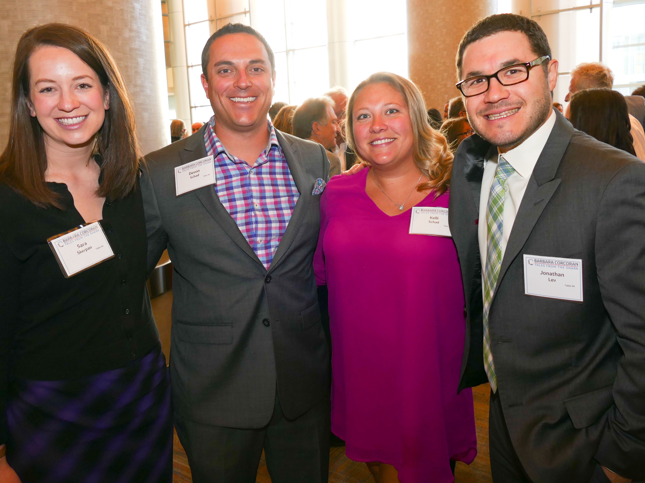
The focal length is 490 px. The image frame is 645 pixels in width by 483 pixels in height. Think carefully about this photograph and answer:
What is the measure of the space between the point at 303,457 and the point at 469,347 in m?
0.71

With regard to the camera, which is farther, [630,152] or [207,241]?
[630,152]

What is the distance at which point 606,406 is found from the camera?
1.26 m

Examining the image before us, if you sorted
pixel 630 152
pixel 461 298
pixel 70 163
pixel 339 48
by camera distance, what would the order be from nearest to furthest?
pixel 70 163 < pixel 461 298 < pixel 630 152 < pixel 339 48

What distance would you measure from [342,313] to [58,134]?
1.14 meters

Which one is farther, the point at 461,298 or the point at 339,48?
the point at 339,48

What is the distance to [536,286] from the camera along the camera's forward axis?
1269 mm

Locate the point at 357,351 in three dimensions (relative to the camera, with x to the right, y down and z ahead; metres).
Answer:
(0.13, 0.42, 1.88)

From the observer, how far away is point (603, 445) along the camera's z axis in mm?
1233

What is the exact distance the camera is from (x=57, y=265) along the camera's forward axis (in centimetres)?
135

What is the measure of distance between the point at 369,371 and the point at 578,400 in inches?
30.4

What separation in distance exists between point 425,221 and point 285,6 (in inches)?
529

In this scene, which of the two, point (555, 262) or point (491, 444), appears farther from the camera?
point (491, 444)

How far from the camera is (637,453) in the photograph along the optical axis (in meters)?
1.17

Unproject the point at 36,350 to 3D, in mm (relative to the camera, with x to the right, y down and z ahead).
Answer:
(-806, 308, 1373)

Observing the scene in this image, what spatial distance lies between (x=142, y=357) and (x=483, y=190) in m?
1.21

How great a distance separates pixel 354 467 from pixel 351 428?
0.90 metres

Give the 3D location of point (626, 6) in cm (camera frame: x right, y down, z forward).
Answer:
(644, -500, 1053)

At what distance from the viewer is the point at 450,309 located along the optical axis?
183 centimetres

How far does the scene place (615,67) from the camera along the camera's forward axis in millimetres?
10851

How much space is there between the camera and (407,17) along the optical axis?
25.1 feet

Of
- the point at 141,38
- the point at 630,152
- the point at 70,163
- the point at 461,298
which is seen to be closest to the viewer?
the point at 70,163

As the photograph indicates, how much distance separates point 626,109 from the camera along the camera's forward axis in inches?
128
